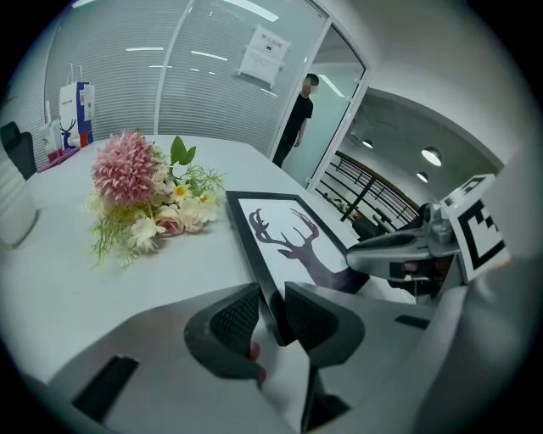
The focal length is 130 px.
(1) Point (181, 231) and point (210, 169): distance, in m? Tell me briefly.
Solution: Somewhere around 0.218 meters.
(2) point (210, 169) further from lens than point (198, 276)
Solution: Yes.
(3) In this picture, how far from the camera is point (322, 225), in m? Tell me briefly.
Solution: Somewhere near 0.183 meters.
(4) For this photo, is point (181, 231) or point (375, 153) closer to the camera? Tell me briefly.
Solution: Point (181, 231) is nearer.
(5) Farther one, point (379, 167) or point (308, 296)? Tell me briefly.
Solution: Farther: point (379, 167)
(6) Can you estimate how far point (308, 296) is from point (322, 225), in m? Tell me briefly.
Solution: 0.124 meters
